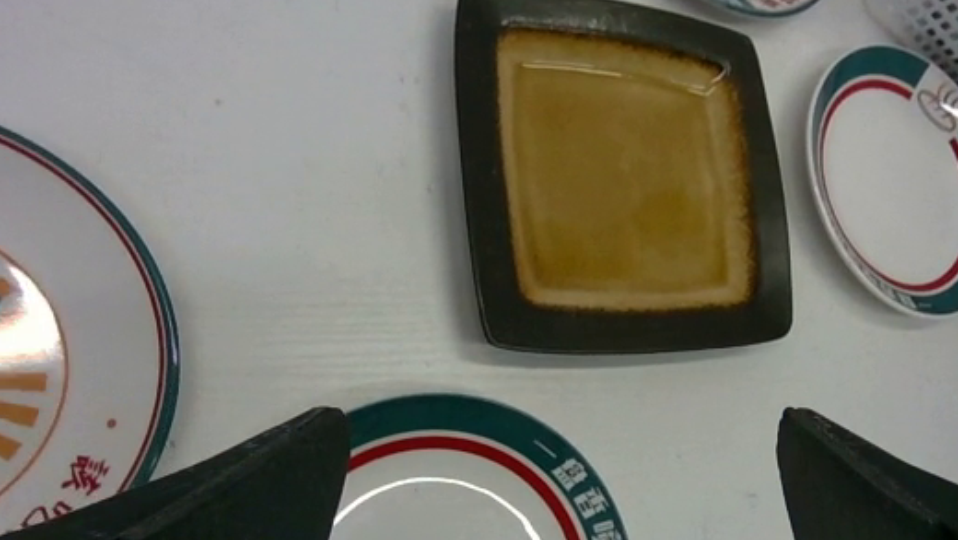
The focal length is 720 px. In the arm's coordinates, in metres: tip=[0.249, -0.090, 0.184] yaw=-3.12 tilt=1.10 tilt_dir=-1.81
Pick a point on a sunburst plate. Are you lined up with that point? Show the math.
Sunburst plate: at (50, 352)
Spot straight below the gripper: (385, 440)
Offset right in the image ≈ -0.126 m
Offset up in the image ≈ 0.033 m
Image right, in the arm's axes = (cos(yaw), sin(yaw)) = (cos(-3.12), sin(-3.12)) = (-1.000, -0.022)
Image up, in the arm's axes = (-sin(yaw), cos(yaw)) = (0.022, -1.000)
Move = offset right × image right + offset up × image up = -0.126 × (-1.000, -0.022) + 0.033 × (0.022, -1.000) = (0.127, -0.030) m
Target = tip + move = (0.249, -0.090) + (0.127, -0.030) = (0.376, -0.120) m
Distance to move = √(0.127² + (-0.030)²) = 0.130 m
Lined up (within 0.02 m)? 0.130 ≥ 0.02, so no
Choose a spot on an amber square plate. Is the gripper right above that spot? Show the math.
Amber square plate: at (621, 168)
Spot straight below the gripper: (385, 440)
Offset right in the image ≈ 0.126 m
Offset up in the image ≈ 0.151 m
Image right, in the arm's axes = (cos(yaw), sin(yaw)) = (cos(-3.12), sin(-3.12)) = (-1.000, -0.022)
Image up, in the arm's axes = (-sin(yaw), cos(yaw)) = (0.022, -1.000)
Move = offset right × image right + offset up × image up = 0.126 × (-1.000, -0.022) + 0.151 × (0.022, -1.000) = (-0.123, -0.154) m
Target = tip + move = (0.249, -0.090) + (-0.123, -0.154) = (0.126, -0.244) m
Distance to move = √((-0.123)² + (-0.154)²) = 0.197 m
Lined up (within 0.02 m)? 0.197 ≥ 0.02, so no
